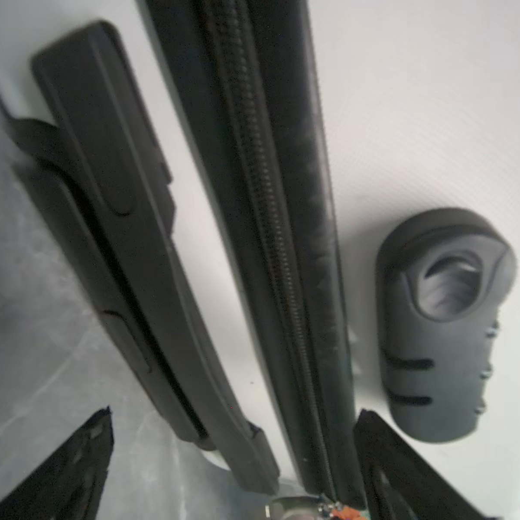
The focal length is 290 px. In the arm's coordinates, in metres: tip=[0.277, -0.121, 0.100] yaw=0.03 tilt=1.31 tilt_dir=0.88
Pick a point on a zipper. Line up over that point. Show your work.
Zipper: pixel (244, 102)
Spot straight below the gripper: (40, 418)
Error right in the picture ≈ -0.048 m (measured parallel to the ground, though from here the point appears right of the landing spot)
Error up in the picture ≈ 0.074 m
Picture right, in the arm's axes = (cos(yaw), sin(yaw)) = (cos(0.03), sin(0.03)) = (1.000, 0.030)
Picture up, in the arm's axes = (-sin(yaw), cos(yaw)) = (-0.030, 1.000)
Move = error right × picture right + error up × picture up = -0.048 × (1.000, 0.030) + 0.074 × (-0.030, 1.000) = (-0.050, 0.073) m
New position = tip + move = (0.277, -0.121) + (-0.050, 0.073) = (0.227, -0.048) m
Length of the move = √((-0.050)² + 0.073²) = 0.088 m
Lined up before the move (within 0.02 m)? 0.088 ≥ 0.02, so no
